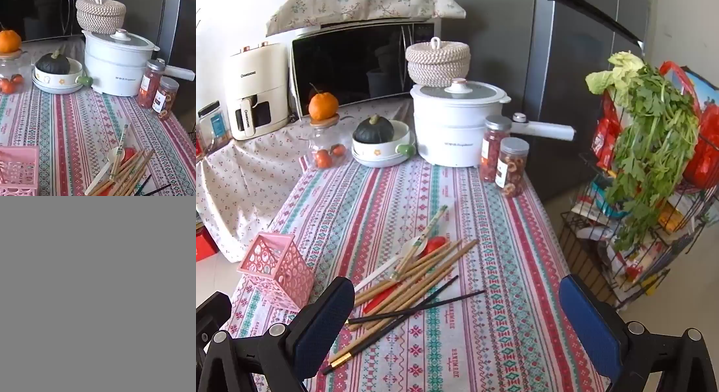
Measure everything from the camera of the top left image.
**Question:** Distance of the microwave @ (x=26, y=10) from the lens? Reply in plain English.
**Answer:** In this image, the depth of the microwave @ (x=26, y=10) is roughly 64.9 cm.

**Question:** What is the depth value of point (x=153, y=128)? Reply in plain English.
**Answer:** Point (x=153, y=128) has a depth from the camera of 55.6 cm.

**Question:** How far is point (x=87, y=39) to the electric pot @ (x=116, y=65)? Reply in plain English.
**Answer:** A straight line from point (x=87, y=39) to the electric pot @ (x=116, y=65) would be 12.6 cm long.

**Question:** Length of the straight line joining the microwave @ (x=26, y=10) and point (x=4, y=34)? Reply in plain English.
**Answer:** Point (x=4, y=34) lies at a distance from the microwave @ (x=26, y=10) of about 17.9 cm.

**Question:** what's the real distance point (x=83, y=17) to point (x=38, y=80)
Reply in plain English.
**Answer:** The Euclidean distance from point (x=83, y=17) to point (x=38, y=80) measures 26.1 cm.

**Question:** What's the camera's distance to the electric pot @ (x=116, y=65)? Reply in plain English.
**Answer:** In camera coordinates, the electric pot @ (x=116, y=65) has a depth of 59.5 cm.

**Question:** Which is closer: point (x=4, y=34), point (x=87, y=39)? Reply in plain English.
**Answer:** In the comparison between point (x=4, y=34) and point (x=87, y=39), the closer to the camera is point (x=4, y=34).

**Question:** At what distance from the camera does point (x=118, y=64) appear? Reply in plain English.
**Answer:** The estimated depth of point (x=118, y=64) from the camera is 59.4 cm.

